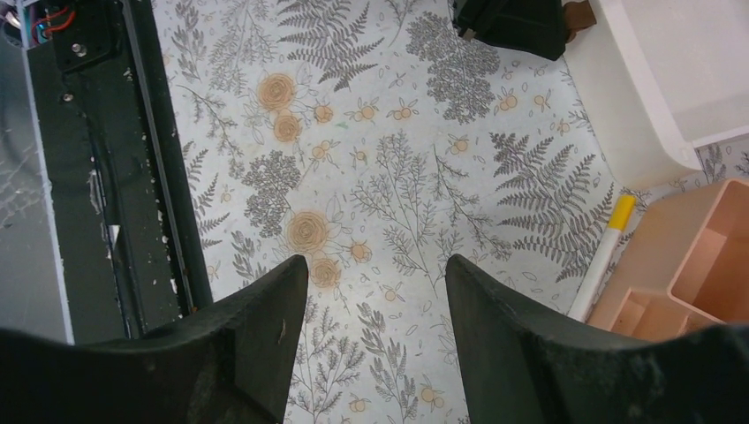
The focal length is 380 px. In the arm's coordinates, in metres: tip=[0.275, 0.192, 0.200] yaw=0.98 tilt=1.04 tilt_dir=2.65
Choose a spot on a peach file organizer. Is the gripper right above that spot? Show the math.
Peach file organizer: at (706, 276)
Where the gripper would land: (414, 270)
Gap right in the image ≈ 0.231 m
Gap up in the image ≈ -0.005 m
Image right, in the arm's axes = (cos(yaw), sin(yaw)) = (cos(0.98), sin(0.98)) = (0.557, 0.830)
Image up, in the arm's axes = (-sin(yaw), cos(yaw)) = (-0.830, 0.557)
Move = gap right × image right + gap up × image up = 0.231 × (0.557, 0.830) + (-0.005) × (-0.830, 0.557) = (0.133, 0.189) m
Target = tip + move = (0.275, 0.192) + (0.133, 0.189) = (0.408, 0.381) m
Length of the move = √(0.133² + 0.189²) = 0.231 m
Lined up (within 0.02 m)? 0.231 ≥ 0.02, so no
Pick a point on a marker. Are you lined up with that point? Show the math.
Marker: at (601, 252)
Where the gripper would land: (414, 270)
Gap right in the image ≈ 0.154 m
Gap up in the image ≈ 0.014 m
Image right, in the arm's axes = (cos(yaw), sin(yaw)) = (cos(0.98), sin(0.98)) = (0.557, 0.830)
Image up, in the arm's axes = (-sin(yaw), cos(yaw)) = (-0.830, 0.557)
Move = gap right × image right + gap up × image up = 0.154 × (0.557, 0.830) + 0.014 × (-0.830, 0.557) = (0.074, 0.136) m
Target = tip + move = (0.275, 0.192) + (0.074, 0.136) = (0.349, 0.328) m
Length of the move = √(0.074² + 0.136²) = 0.155 m
Lined up (within 0.02 m)? 0.155 ≥ 0.02, so no
